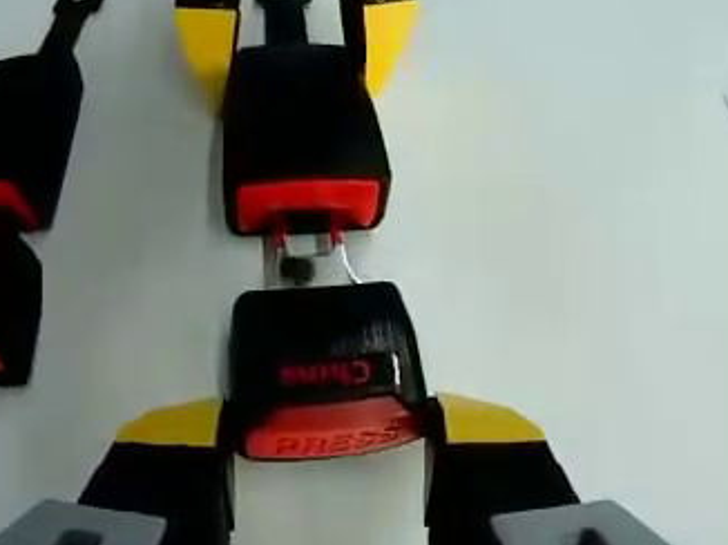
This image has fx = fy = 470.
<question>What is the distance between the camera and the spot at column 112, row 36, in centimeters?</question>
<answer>Around 18.4 cm.</answer>
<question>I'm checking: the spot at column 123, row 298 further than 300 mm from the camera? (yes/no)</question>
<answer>no</answer>
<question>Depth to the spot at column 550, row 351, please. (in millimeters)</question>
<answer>Maybe 160 mm.</answer>
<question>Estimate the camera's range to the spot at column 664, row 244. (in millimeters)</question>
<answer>I'd estimate 190 mm.</answer>
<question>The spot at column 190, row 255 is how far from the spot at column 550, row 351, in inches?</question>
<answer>Straight line: 5.1 in.</answer>
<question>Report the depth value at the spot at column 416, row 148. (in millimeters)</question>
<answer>It's 185 mm away.</answer>
